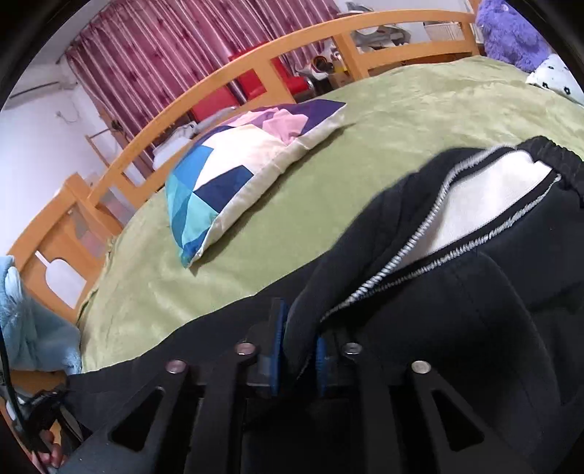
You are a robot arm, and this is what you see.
Along the optical axis, the spot at (182, 110) lies beyond the spot at (387, 353) by 43 centimeters.
From the viewpoint of this photo, the spot at (435, 239) is 10 centimeters away.
From the camera's viewpoint, the farther of the spot at (181, 127) and the spot at (184, 292) is the spot at (181, 127).
Between the spot at (276, 70) and the spot at (439, 109), the more distant from the lens is the spot at (276, 70).
